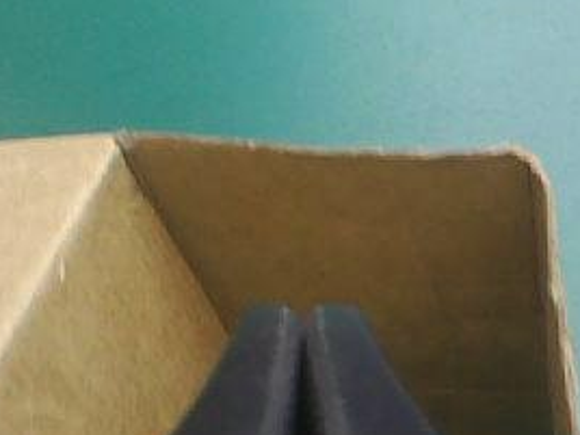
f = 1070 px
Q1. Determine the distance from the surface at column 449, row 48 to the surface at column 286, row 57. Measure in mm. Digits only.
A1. 75

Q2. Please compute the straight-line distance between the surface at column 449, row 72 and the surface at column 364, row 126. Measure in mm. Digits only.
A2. 44

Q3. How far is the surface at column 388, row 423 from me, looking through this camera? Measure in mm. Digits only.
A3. 94

